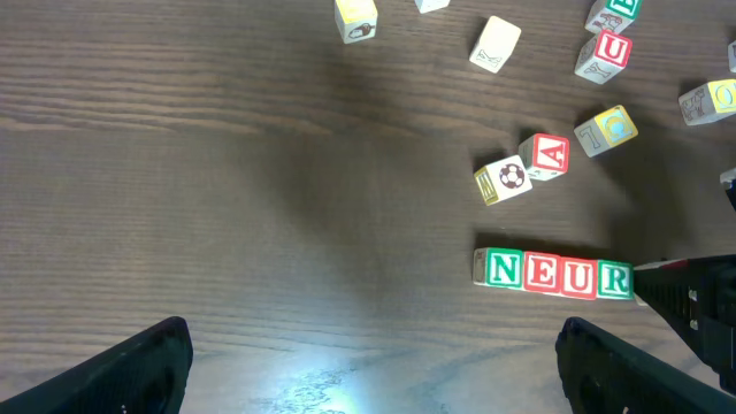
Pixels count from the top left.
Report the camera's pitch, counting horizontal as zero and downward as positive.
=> 80°
